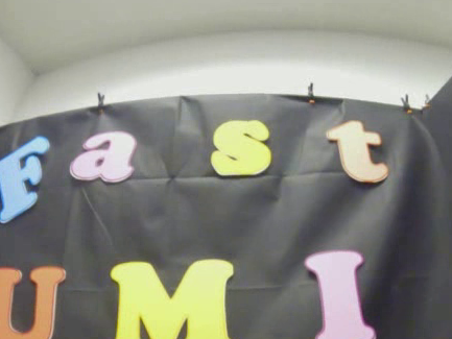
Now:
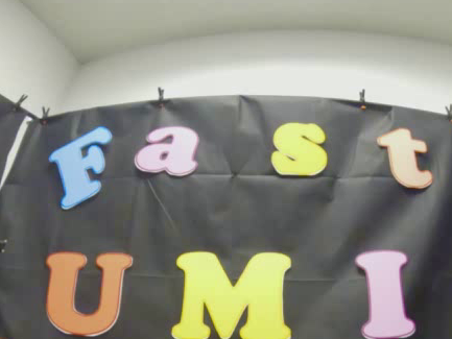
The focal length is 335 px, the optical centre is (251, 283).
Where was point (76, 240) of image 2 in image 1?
[12, 255]
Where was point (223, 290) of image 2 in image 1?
[160, 302]
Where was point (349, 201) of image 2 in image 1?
[296, 200]
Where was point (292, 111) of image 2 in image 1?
[235, 109]
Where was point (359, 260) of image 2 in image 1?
[309, 262]
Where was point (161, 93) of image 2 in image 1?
[101, 98]
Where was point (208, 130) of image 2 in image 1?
[146, 134]
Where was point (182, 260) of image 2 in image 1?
[116, 271]
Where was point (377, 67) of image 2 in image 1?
[328, 63]
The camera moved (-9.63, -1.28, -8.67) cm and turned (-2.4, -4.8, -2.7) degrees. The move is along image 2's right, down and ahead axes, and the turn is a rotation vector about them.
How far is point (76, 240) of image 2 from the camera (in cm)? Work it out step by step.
In image 1: (12, 255)
Lens distortion: too large to triangulate
Depth by eye: about 102.3 cm
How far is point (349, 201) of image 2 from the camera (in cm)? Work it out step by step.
In image 1: (296, 200)
Lens distortion: too large to triangulate
Depth by eye: about 106.0 cm
